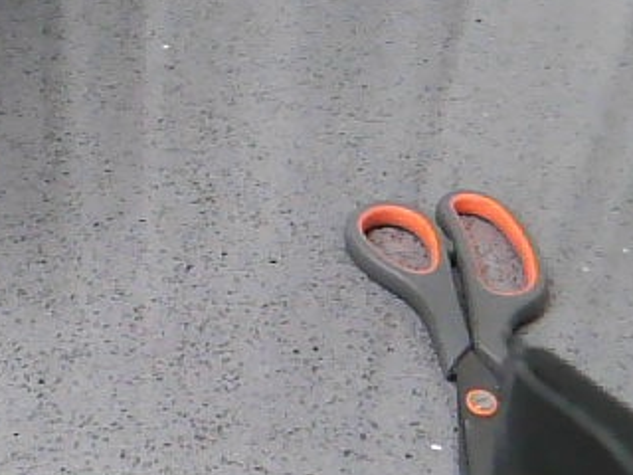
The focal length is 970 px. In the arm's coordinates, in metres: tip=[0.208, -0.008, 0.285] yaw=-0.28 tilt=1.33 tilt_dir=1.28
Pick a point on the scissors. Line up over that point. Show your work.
Scissors: pixel (465, 297)
Spot straight below the gripper: below the image
Gap right in the image ~ 0.108 m
Gap up in the image ~ 0.199 m
Image right, in the arm's axes = (cos(yaw), sin(yaw)) = (cos(-0.28), sin(-0.28)) = (0.961, -0.276)
Image up, in the arm's axes = (-sin(yaw), cos(yaw)) = (0.276, 0.961)
Move = gap right * image right + gap up * image up = 0.108 * (0.961, -0.276) + 0.199 * (0.276, 0.961) = (0.159, 0.161) m
Goal = tip + move = (0.208, -0.008) + (0.159, 0.161) = (0.367, 0.153) m
Distance to move = sqrt(0.159**2 + 0.161**2) = 0.226 m
Lined up before the move (within 0.02 m)? 0.226 >= 0.02, so no
